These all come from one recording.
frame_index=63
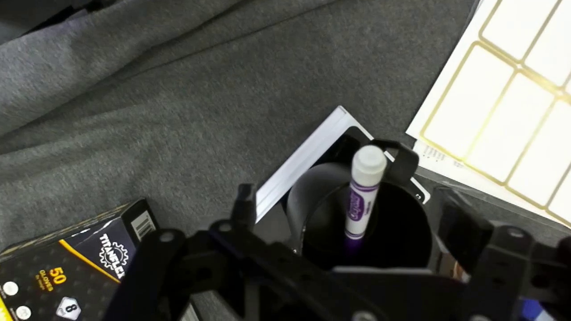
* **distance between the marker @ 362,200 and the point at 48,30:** 272 millimeters
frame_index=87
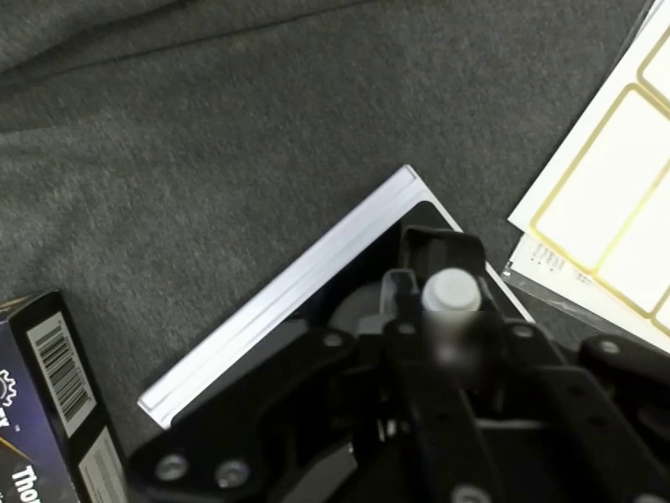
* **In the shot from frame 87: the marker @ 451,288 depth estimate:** 143 millimeters
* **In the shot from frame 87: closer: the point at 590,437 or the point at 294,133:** the point at 590,437
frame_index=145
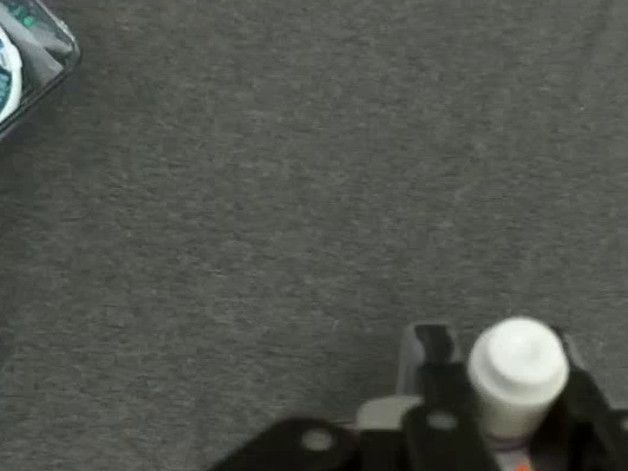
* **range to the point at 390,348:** 435 millimeters
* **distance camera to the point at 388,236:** 443 millimeters
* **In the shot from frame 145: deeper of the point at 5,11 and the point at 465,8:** the point at 465,8
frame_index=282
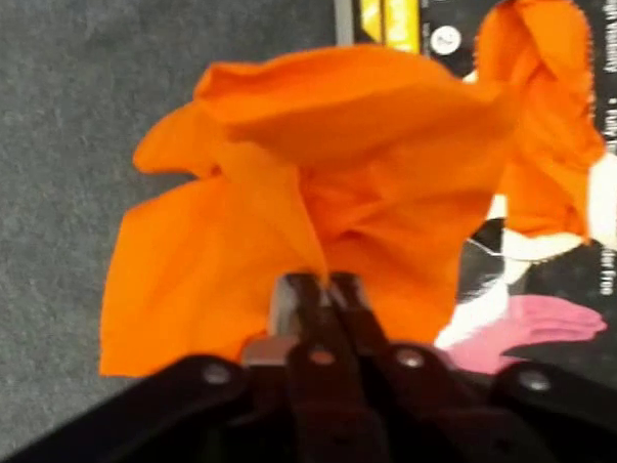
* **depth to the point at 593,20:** 323 millimeters
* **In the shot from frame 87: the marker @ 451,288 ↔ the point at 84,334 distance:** 228 millimeters
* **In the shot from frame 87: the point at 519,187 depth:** 307 millimeters
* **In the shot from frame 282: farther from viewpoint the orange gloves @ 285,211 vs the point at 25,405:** the point at 25,405
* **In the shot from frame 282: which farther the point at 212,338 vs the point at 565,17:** the point at 565,17
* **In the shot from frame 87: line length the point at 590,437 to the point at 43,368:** 239 millimeters
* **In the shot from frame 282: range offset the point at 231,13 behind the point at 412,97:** 196 millimeters
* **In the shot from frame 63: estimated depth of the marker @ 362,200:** 183 millimeters
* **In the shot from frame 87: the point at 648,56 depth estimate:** 304 millimeters
